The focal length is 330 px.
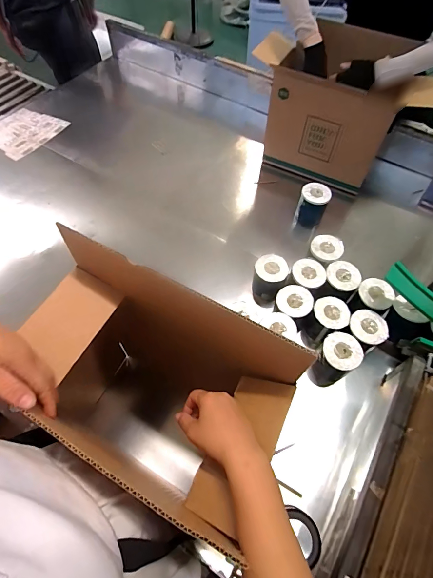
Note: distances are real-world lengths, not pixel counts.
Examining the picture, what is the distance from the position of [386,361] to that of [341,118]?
2.403ft

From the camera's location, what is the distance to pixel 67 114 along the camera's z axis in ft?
4.996

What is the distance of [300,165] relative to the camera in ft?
3.957

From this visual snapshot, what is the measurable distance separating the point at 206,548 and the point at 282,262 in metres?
0.690

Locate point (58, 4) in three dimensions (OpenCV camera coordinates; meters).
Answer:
(-0.738, -1.324, 1.539)

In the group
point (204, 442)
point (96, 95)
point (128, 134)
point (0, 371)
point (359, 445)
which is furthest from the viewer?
point (96, 95)

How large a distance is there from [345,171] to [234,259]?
495mm

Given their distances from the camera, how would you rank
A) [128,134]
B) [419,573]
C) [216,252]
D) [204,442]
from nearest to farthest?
[204,442], [419,573], [216,252], [128,134]

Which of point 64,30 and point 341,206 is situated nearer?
point 341,206

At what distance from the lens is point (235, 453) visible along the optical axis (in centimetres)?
37.4

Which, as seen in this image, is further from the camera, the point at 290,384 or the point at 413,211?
the point at 413,211

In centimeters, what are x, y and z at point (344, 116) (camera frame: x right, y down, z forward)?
(39.1, -52.5, 100.5)

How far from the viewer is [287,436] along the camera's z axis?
2.964ft

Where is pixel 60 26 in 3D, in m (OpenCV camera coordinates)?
(-0.752, -1.265, 1.594)

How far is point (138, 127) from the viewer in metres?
1.436

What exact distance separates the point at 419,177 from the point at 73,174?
1.321 metres

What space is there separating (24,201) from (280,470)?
1.263 m

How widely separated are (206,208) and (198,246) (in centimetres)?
13.5

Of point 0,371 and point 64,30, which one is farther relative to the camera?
point 64,30

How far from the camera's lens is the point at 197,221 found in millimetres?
1162

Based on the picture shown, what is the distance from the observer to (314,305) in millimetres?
848

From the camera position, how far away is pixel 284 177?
4.111 feet

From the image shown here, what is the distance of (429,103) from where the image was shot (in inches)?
36.13
